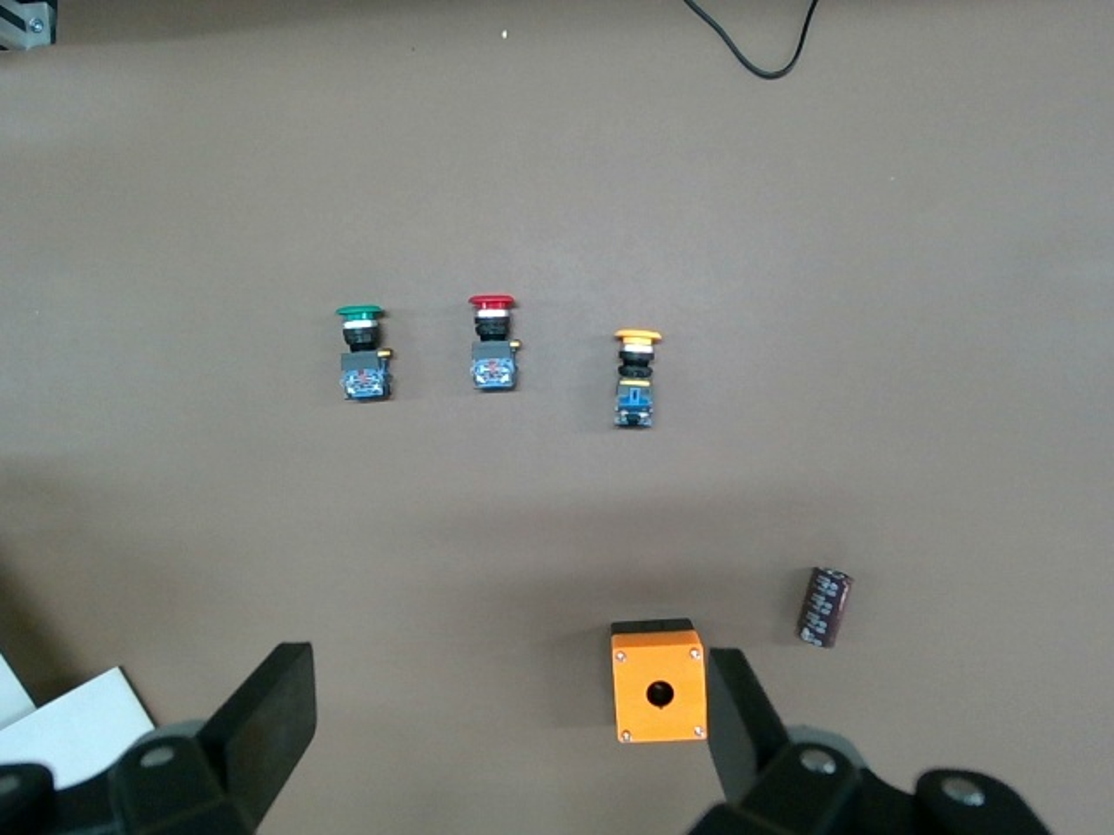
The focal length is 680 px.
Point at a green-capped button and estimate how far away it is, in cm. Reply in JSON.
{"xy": [362, 347], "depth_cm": 56.9}
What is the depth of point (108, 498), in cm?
61.2
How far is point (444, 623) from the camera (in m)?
0.603
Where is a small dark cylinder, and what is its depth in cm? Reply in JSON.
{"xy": [824, 602], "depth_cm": 56.3}
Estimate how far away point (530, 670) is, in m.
0.602
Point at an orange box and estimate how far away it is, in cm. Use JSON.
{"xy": [657, 686], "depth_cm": 54.3}
